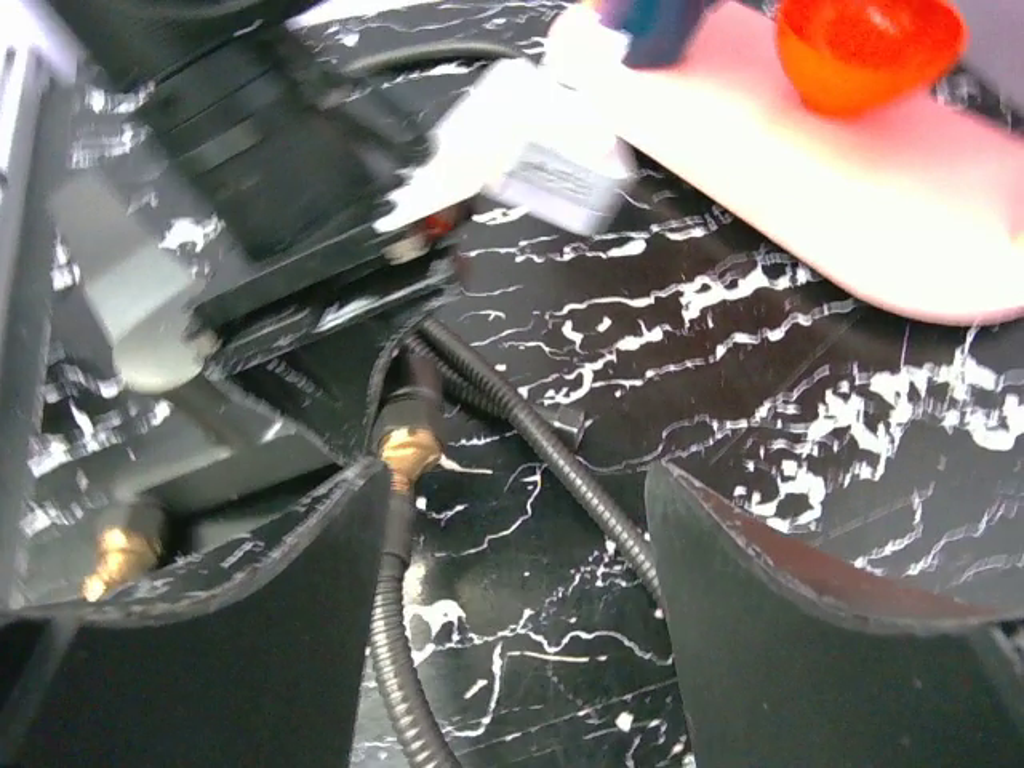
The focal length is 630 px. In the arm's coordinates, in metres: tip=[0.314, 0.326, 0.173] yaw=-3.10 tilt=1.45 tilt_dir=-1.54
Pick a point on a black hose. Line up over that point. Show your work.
Black hose: pixel (460, 356)
Going straight down, the gripper lands at: (504, 629)
Gap right in the picture ≈ -0.025 m
Gap up in the picture ≈ 0.137 m
Picture right, in the arm's axes = (cos(yaw), sin(yaw)) = (cos(-3.10), sin(-3.10)) = (-0.999, -0.042)
Picture up, in the arm's axes = (-sin(yaw), cos(yaw)) = (0.042, -0.999)
Move = gap right × picture right + gap up × picture up = -0.025 × (-0.999, -0.042) + 0.137 × (0.042, -0.999) = (0.031, -0.136) m
Target = tip + move = (0.314, 0.326) + (0.031, -0.136) = (0.345, 0.190) m
Length of the move = √(0.031² + (-0.136)²) = 0.139 m
Lined up already (within 0.02 m)? 0.139 ≥ 0.02, so no
